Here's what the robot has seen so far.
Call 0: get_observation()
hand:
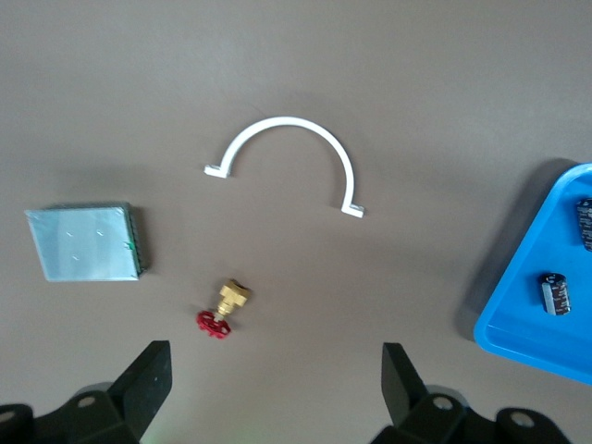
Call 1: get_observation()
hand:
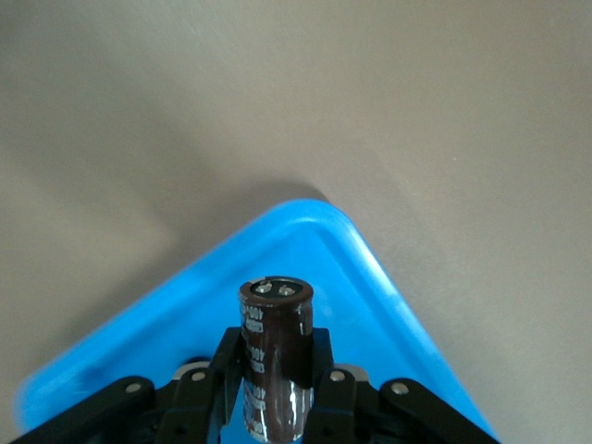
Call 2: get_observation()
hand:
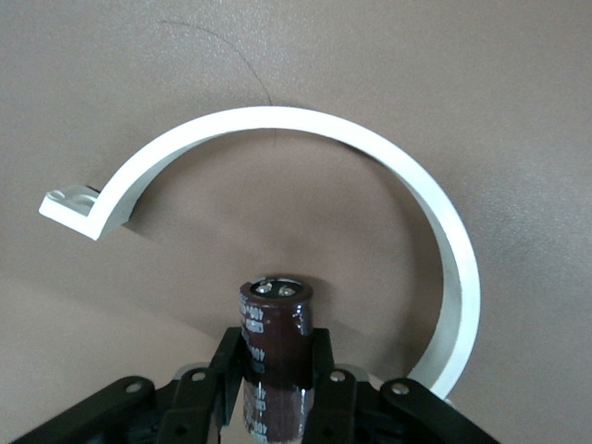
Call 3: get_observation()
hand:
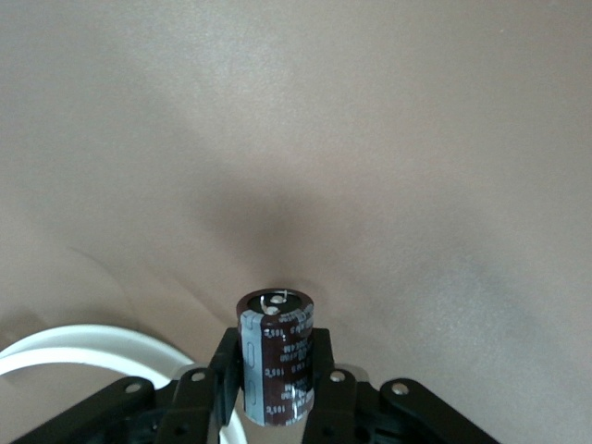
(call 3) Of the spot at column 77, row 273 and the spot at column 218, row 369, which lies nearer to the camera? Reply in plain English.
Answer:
The spot at column 218, row 369 is nearer.
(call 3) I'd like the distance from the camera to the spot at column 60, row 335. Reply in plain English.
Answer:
Estimated at 18.3 centimetres.
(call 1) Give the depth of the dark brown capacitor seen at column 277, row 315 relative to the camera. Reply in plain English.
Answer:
Somewhere near 12.9 centimetres.
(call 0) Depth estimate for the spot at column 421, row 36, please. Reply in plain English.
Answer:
Approximately 39.3 centimetres.
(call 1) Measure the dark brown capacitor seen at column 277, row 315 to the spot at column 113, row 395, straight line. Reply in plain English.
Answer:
My estimate is 5.6 centimetres.
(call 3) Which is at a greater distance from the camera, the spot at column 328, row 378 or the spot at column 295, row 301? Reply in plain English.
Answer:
Probably the spot at column 295, row 301.
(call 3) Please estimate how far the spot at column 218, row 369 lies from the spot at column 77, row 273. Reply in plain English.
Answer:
10.8 centimetres
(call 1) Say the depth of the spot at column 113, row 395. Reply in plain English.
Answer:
The spot at column 113, row 395 sits about 10.5 centimetres away.
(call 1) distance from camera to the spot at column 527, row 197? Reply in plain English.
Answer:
Close to 25.3 centimetres.
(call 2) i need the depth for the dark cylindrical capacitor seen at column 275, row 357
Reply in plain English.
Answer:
Depth: 13.7 centimetres.
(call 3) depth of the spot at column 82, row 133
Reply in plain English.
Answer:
Maybe 17.0 centimetres.
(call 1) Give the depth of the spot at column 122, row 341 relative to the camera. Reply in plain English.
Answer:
It's roughly 22.8 centimetres from the lens.
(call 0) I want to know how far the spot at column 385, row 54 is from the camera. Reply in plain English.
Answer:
The depth is 40.1 centimetres.
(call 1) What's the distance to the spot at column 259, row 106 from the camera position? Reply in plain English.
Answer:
It's 23.2 centimetres away.
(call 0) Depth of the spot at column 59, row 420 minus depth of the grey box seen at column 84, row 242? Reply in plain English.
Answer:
Something like -35.5 centimetres.
